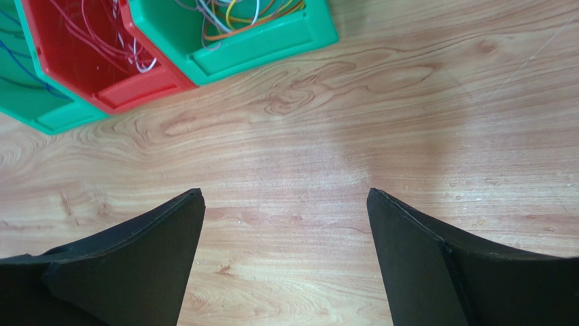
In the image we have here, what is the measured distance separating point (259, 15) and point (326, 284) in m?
0.234

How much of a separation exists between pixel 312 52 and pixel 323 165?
8.9 centimetres

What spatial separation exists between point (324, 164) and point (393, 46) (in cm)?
9.9

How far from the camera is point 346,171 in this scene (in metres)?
0.231

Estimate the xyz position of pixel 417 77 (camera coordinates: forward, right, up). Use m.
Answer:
(0.197, 0.089, 0.057)

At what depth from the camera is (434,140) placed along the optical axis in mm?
200

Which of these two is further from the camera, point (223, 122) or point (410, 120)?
point (223, 122)

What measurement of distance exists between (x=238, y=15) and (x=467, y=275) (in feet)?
0.789

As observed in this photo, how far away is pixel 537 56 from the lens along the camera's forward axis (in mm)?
169

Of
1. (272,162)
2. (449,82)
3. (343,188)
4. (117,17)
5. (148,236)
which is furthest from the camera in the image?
(117,17)

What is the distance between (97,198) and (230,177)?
0.734ft

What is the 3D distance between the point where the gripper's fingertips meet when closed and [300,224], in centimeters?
11.6

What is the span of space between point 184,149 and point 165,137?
28 millimetres

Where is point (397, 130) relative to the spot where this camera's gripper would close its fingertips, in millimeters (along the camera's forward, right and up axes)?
(60, 81, 40)

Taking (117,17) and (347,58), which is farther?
(117,17)

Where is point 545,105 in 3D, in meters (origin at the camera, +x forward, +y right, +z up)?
(0.171, 0.153, 0.033)

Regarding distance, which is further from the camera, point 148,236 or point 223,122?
point 223,122

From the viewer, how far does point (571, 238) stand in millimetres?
178

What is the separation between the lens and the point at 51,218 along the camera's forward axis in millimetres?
447

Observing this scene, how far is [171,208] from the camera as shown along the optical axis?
11.4 cm

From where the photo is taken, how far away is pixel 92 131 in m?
0.362

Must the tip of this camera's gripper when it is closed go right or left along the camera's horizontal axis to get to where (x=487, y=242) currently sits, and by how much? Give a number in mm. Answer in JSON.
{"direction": "right", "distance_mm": 57}

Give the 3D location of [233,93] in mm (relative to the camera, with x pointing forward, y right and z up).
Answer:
(263, -47, 61)

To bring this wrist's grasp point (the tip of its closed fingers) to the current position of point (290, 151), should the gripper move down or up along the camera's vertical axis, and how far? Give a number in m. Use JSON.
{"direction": "up", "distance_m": 0.026}

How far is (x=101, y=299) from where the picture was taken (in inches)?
2.70

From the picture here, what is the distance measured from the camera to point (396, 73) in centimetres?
20.3

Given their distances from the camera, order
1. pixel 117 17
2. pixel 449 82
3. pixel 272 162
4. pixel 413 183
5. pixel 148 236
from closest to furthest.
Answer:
pixel 148 236 → pixel 449 82 → pixel 413 183 → pixel 272 162 → pixel 117 17
